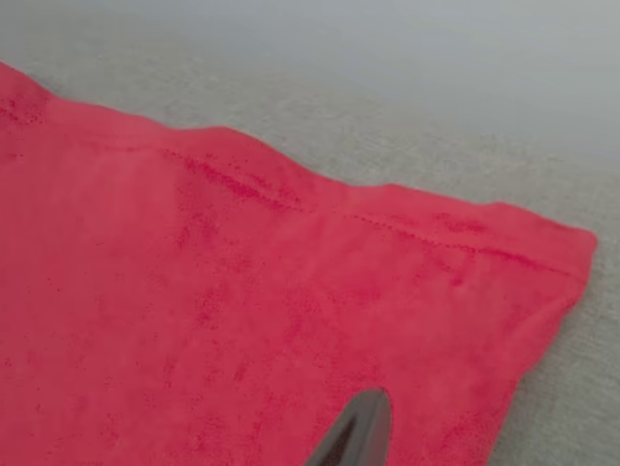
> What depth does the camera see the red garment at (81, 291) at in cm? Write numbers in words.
Twenty-five centimetres.
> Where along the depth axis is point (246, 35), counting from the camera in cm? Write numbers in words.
Forty-seven centimetres.
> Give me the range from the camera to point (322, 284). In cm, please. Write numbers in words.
Twenty-four centimetres.
